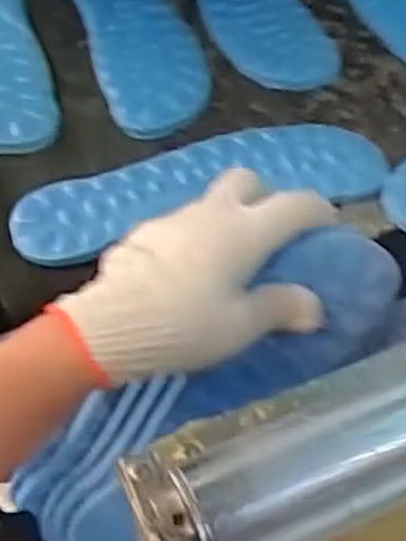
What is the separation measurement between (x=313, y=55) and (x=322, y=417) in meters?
0.413

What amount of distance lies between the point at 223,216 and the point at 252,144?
17.0 cm

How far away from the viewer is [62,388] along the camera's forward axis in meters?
0.358

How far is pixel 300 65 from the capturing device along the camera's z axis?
633 mm

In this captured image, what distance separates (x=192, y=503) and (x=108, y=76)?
0.421 metres

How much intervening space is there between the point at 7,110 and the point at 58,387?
309mm

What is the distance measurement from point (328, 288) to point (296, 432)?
15.7cm

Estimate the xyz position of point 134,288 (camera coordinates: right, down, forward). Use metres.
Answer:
(-0.032, 0.010, 0.379)

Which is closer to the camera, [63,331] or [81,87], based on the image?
[63,331]

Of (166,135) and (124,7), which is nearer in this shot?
(166,135)

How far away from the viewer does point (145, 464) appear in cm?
33.6

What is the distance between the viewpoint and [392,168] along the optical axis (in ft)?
1.866

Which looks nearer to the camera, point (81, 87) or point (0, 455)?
point (0, 455)

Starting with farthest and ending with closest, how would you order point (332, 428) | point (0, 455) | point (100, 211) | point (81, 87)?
point (81, 87), point (100, 211), point (0, 455), point (332, 428)

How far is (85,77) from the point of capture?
0.638 m

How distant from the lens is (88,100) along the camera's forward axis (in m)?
0.622

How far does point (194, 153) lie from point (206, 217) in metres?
0.169

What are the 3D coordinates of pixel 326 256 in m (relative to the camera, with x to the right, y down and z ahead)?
(0.068, -0.007, 0.430)

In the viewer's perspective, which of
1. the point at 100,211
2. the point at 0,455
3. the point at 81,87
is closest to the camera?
the point at 0,455

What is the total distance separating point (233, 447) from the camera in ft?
0.941

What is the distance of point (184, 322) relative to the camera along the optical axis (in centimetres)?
37.2

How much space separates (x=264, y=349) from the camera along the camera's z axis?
42.9 centimetres

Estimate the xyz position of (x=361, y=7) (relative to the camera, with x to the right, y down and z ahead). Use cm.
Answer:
(13.6, -21.9, 69.6)
